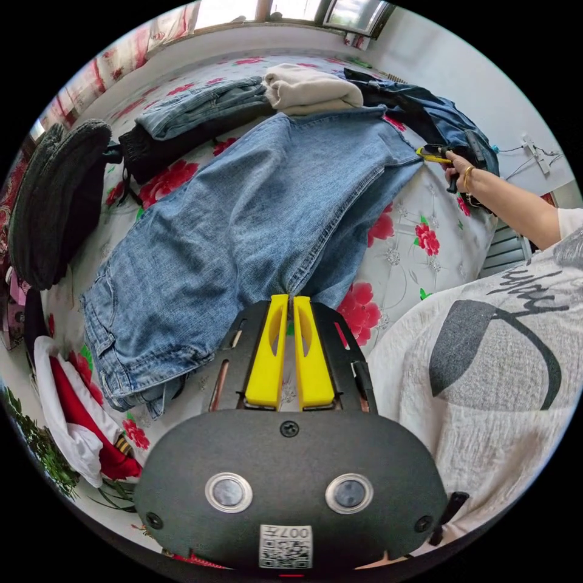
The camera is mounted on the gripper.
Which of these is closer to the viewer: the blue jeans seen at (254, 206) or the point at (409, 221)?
The blue jeans seen at (254, 206)

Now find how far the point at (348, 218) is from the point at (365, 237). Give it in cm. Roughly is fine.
Approx. 4 centimeters

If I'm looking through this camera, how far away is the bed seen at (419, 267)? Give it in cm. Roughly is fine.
Approx. 27 centimeters

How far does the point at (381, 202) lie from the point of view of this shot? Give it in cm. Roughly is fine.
Approx. 26 centimeters

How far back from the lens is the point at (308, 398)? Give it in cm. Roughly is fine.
Approx. 6 centimeters

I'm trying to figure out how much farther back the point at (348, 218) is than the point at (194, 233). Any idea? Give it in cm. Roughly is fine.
Approx. 4 centimeters

